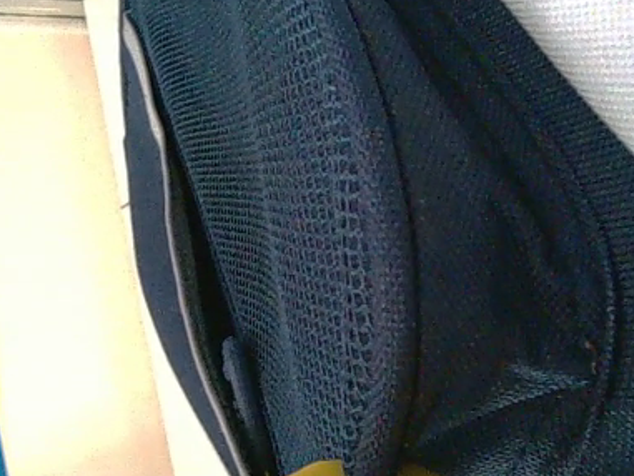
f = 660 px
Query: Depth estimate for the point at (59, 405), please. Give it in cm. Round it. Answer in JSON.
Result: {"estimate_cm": 62}
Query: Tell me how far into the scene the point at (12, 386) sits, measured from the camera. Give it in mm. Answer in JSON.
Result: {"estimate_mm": 604}
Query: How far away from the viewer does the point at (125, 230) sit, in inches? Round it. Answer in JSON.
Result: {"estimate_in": 26}
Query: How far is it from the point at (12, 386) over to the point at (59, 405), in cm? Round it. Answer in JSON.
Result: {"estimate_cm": 4}
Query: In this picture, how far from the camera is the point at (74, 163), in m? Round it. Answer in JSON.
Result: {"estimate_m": 0.66}
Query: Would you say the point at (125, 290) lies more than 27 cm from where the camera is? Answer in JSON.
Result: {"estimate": true}
